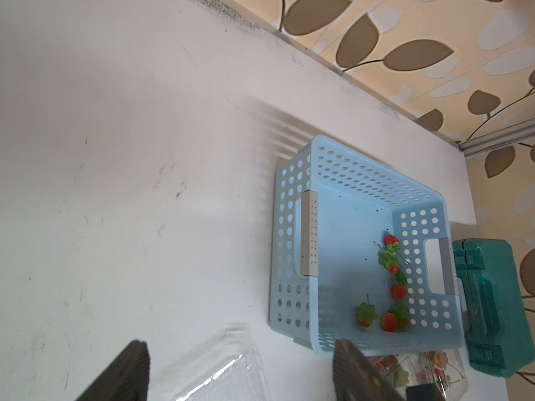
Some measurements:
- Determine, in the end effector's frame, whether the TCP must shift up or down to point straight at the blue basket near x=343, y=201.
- down
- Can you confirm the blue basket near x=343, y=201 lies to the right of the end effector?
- yes
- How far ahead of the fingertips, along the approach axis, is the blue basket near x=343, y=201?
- 31.2 cm
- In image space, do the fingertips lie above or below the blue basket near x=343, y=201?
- below
